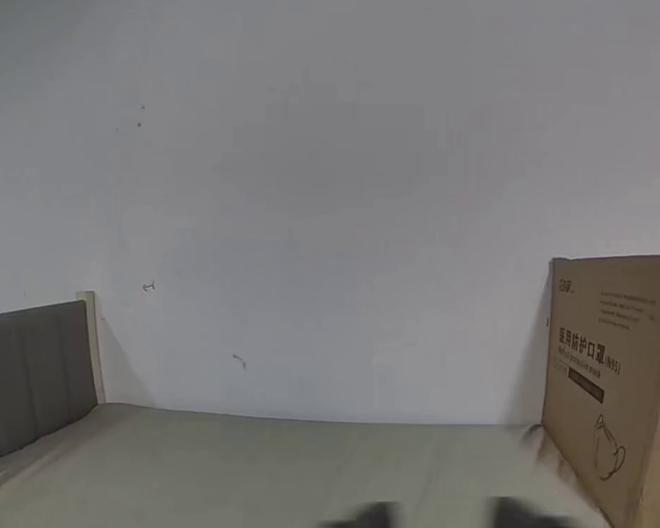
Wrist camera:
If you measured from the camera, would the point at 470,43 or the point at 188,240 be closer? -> the point at 470,43
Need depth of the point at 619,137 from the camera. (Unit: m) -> 1.0 m
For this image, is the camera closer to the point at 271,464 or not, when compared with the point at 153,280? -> yep
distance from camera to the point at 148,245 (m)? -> 1.3 m
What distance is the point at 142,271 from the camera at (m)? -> 1.3 m
